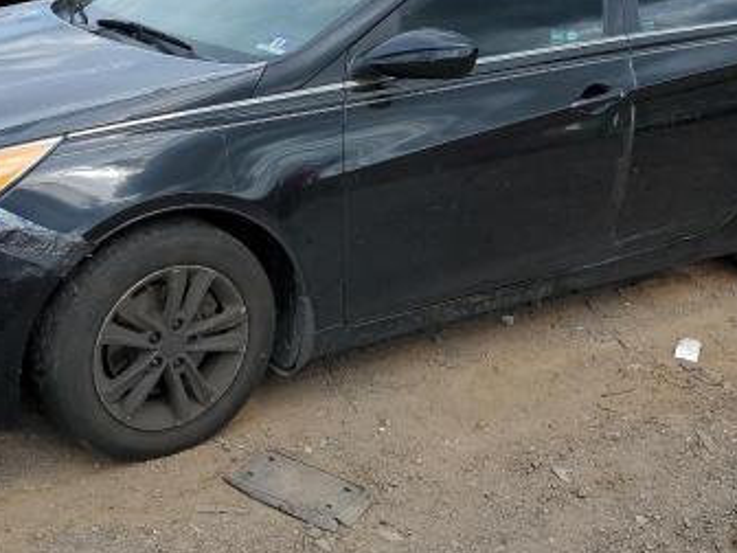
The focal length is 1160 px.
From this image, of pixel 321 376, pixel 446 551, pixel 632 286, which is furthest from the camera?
pixel 632 286

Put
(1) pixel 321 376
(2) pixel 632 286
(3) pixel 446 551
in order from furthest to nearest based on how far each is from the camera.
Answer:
1. (2) pixel 632 286
2. (1) pixel 321 376
3. (3) pixel 446 551

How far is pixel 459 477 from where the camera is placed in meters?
3.50

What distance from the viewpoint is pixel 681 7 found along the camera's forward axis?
4411 millimetres

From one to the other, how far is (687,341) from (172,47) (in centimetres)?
227

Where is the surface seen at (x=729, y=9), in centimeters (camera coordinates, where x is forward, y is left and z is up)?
(459, -143, 106)

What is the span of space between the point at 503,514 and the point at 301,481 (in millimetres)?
580

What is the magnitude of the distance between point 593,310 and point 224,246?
2.00 metres

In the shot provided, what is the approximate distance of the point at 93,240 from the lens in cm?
304

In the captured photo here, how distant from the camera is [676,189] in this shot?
447 cm

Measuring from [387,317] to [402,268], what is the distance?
17 centimetres

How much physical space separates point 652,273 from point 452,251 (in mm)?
1197

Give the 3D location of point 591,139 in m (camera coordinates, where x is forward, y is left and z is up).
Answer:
(4.07, -0.78, 0.48)

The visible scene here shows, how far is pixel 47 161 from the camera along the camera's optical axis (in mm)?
3031

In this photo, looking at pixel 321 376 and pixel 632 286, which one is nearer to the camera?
pixel 321 376

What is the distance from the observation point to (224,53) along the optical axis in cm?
358

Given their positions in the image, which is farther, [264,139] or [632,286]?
[632,286]

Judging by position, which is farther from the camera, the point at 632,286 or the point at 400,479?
the point at 632,286

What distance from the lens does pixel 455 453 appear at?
3630 mm

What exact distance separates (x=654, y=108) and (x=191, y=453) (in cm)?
208

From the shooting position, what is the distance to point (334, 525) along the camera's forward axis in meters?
3.22

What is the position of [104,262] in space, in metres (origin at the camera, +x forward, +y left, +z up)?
(3.09, 0.70, 0.04)

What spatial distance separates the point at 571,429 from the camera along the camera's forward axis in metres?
3.84
